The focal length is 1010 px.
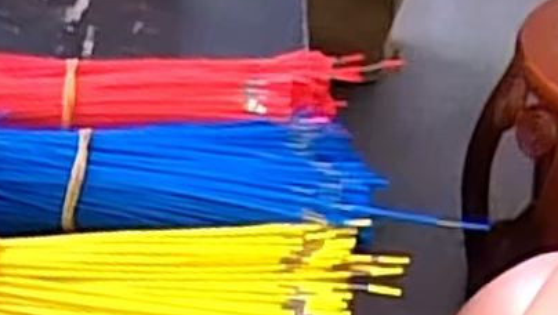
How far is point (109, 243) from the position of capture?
493 mm

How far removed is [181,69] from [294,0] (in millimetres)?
167

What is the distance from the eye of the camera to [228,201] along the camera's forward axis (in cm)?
52.3

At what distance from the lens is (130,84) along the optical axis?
0.597 m

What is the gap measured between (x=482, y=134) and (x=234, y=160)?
0.637 meters

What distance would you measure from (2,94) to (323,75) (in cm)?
19.6

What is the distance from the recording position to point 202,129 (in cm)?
57.1

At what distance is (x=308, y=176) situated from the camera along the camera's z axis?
21.29 inches

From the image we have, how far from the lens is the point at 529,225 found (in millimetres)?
1282

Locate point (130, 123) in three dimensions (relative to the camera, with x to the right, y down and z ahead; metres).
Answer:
(-0.085, -0.019, 0.574)

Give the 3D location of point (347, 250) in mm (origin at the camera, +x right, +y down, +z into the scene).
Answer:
(34, 46, 506)

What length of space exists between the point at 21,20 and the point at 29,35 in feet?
0.057

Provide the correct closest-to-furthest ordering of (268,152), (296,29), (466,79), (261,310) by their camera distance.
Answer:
1. (261,310)
2. (268,152)
3. (296,29)
4. (466,79)

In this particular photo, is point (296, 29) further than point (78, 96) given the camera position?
Yes

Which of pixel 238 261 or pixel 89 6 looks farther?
pixel 89 6

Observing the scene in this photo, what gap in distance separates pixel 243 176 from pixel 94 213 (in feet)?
0.266

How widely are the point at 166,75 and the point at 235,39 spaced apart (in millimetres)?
133

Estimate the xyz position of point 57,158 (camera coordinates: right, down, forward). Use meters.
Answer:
(-0.119, 0.000, 0.538)

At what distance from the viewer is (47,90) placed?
590mm

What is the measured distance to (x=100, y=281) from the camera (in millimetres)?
475

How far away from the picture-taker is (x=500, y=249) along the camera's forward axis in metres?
1.323

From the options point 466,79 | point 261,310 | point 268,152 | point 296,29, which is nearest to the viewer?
point 261,310

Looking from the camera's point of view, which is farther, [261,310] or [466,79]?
[466,79]
